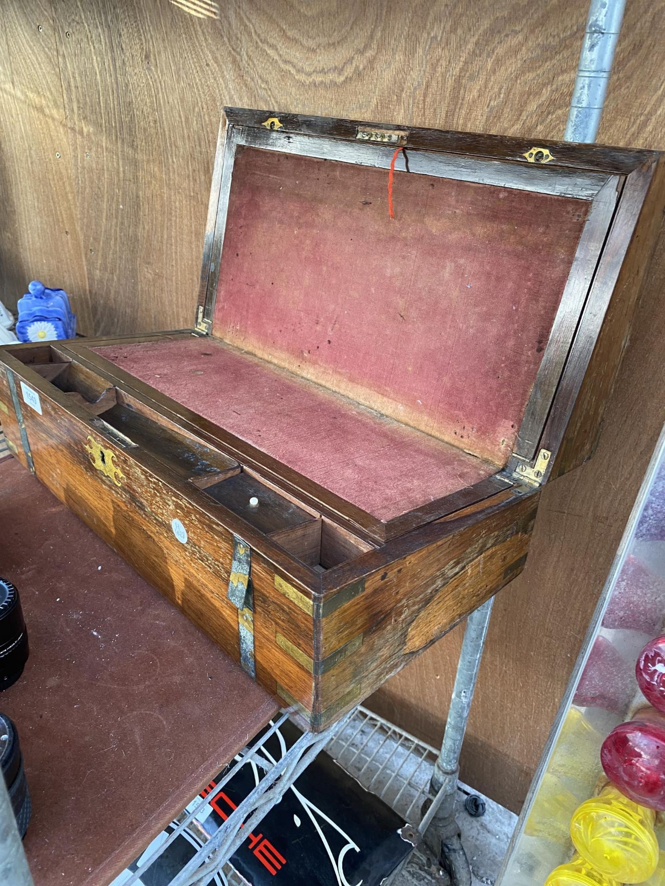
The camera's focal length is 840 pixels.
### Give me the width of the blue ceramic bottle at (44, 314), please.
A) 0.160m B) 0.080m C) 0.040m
B) 0.080m

